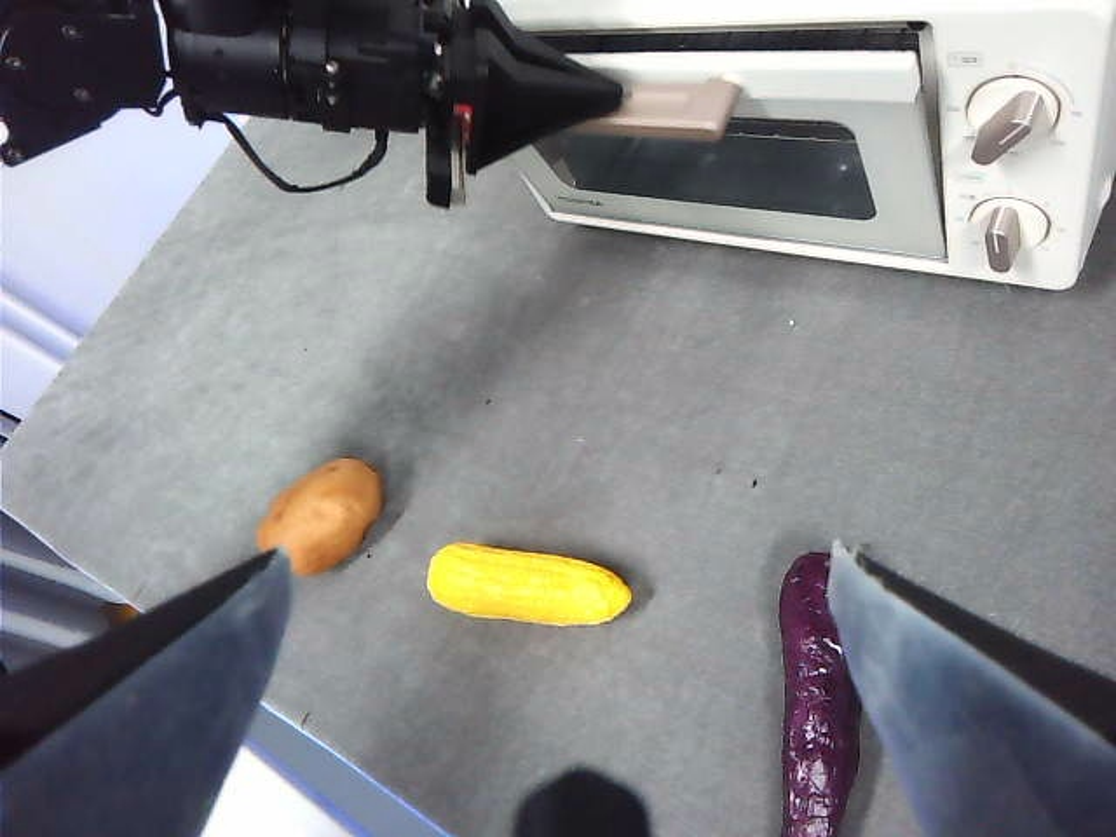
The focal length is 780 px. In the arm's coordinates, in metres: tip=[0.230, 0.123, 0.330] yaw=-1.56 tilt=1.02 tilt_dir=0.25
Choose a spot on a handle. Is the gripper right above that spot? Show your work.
Handle: pixel (673, 108)
Spot straight below the gripper: (796, 817)
Gap right in the image ≈ 0.009 m (measured in the arm's xy plane; from this camera angle, the point appears left of the landing spot)
Gap up in the image ≈ 0.285 m
Image right, in the arm's axes = (cos(yaw), sin(yaw)) = (cos(-1.56), sin(-1.56)) = (0.011, -1.000)
Image up, in the arm's axes = (-sin(yaw), cos(yaw)) = (1.000, 0.011)
Move = gap right · image right + gap up · image up = 0.009 · (0.011, -1.000) + 0.285 · (1.000, 0.011) = (0.285, -0.006) m
Goal = tip + move = (0.230, 0.123) + (0.285, -0.006) = (0.515, 0.117) m
Length of the move = √(0.285² + (-0.006)²) = 0.285 m
Lined up (within 0.02 m)? 0.285 ≥ 0.02, so no
